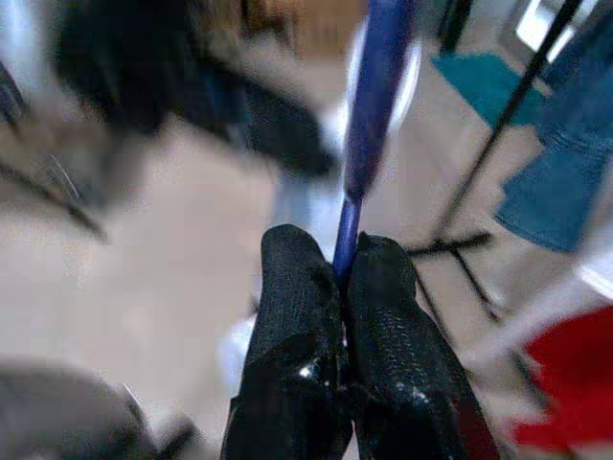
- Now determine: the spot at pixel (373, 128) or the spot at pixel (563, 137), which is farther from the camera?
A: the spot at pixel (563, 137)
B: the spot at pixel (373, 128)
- A
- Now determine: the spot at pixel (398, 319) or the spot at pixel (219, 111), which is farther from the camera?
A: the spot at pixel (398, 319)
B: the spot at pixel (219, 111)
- B
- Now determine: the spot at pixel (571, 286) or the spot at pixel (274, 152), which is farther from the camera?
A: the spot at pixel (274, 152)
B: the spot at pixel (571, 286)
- B
